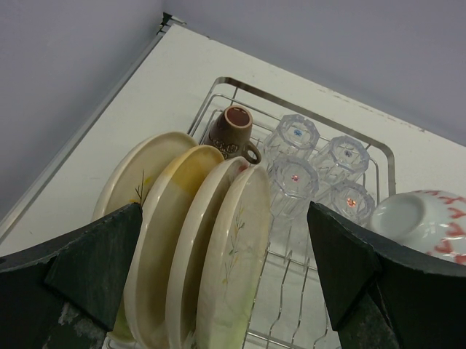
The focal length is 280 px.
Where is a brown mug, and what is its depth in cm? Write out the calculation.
Pixel: (230, 131)
Opposite edges: (216, 120), (258, 149)
Apparent size = sqrt((258 - 216)^2 + (149 - 120)^2) = 51 px
True size: about 7.8 cm
Depth = focal length * true size / apparent size = 280 * 7.8 / 51 = 42.8 cm
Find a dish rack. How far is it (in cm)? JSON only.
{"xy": [288, 319], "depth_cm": 38.8}
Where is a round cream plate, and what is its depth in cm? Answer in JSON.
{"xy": [170, 196], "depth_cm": 22.5}
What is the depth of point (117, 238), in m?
0.119
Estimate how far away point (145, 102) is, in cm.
51.4
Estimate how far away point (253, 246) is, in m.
0.330
